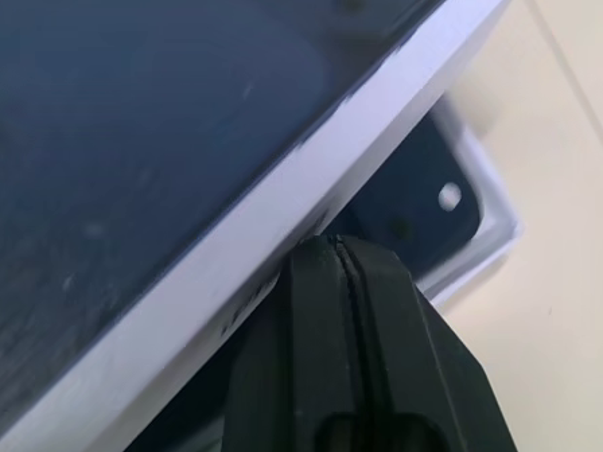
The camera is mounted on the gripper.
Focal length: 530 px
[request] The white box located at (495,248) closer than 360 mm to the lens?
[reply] Yes.
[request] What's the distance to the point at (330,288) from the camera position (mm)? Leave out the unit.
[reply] 74
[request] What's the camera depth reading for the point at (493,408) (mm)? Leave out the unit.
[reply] 64
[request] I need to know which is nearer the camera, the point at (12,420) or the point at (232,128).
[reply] point at (12,420)
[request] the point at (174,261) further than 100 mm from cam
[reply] No.
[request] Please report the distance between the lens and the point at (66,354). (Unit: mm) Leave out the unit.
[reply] 71
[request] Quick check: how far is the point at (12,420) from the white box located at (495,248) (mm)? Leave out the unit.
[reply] 137
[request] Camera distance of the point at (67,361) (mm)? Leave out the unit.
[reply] 71
